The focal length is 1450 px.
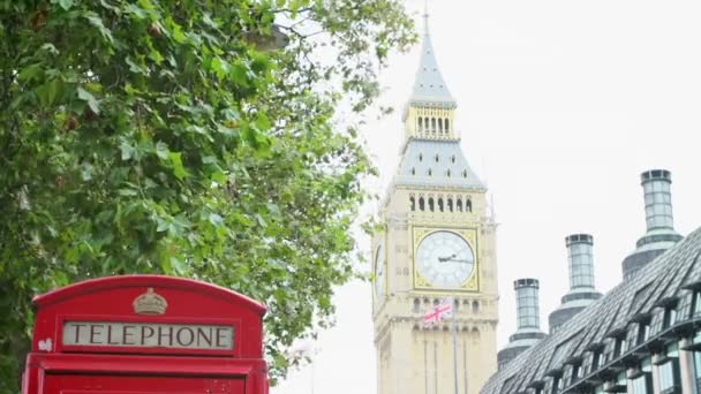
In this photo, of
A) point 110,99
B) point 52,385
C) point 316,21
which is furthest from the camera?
point 316,21

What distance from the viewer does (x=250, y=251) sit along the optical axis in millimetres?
18547

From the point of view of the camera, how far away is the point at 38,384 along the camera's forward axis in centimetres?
774

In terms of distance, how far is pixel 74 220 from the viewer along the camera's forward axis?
13.0 metres

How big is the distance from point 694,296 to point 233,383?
47.9 meters

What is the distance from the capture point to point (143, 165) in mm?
12281

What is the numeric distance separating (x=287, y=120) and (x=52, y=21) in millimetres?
11536

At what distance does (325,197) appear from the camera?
22.9 metres

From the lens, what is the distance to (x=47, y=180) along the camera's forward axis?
521 inches

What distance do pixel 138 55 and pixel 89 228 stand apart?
59.6 inches

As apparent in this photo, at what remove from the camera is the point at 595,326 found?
70.1 meters

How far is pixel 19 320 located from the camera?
496 inches

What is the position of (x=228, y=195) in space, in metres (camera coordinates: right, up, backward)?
(-1.53, 0.02, -18.20)

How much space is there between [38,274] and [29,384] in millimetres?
5257

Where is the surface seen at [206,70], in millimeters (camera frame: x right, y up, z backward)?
(-1245, 1095, -12562)

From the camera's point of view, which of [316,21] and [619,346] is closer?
[316,21]

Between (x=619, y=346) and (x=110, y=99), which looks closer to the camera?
(x=110, y=99)

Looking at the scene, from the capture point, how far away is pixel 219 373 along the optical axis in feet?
25.7

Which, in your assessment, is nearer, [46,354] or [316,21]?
[46,354]

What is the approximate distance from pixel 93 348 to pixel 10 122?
5.69 m

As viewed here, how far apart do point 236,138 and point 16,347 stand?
264cm

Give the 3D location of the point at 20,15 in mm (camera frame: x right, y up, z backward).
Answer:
(-2813, 1546, -12336)

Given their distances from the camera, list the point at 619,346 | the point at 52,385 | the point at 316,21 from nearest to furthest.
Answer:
1. the point at 52,385
2. the point at 316,21
3. the point at 619,346
